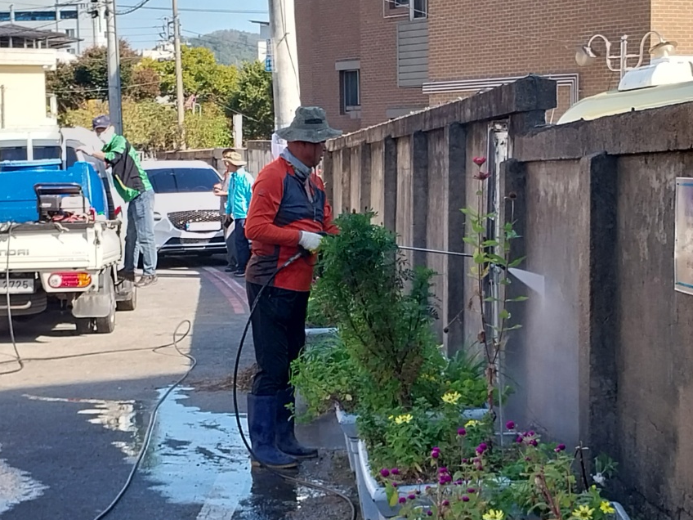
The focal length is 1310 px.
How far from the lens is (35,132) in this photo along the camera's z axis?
66.6 ft

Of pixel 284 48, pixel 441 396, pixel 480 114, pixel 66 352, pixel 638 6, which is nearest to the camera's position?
pixel 441 396

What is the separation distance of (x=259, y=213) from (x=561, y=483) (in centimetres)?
396

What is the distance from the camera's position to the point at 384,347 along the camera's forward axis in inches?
281

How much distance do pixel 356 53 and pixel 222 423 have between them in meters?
32.4

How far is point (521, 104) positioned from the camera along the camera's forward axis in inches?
287

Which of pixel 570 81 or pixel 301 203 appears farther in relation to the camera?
pixel 570 81

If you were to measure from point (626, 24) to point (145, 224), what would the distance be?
1053 centimetres

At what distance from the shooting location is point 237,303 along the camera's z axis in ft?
60.9

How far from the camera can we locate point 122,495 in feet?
26.2

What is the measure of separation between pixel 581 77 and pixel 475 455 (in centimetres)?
2134

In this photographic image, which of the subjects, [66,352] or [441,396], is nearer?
[441,396]

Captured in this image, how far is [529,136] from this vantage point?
23.7ft

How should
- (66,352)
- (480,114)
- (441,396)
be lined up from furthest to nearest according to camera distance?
(66,352)
(480,114)
(441,396)

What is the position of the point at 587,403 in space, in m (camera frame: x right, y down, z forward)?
(1.13, 0.67, 6.04)

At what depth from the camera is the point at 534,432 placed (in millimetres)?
5509

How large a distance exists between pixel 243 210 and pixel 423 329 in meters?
12.8

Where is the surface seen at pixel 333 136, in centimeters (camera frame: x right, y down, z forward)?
(-9, -80, 854)

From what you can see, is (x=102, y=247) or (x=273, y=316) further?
(x=102, y=247)

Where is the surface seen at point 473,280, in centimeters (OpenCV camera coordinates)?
(85, 13, 870)

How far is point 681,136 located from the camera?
202 inches

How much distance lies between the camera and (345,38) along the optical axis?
42363 mm

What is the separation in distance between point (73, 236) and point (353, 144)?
3.98 m
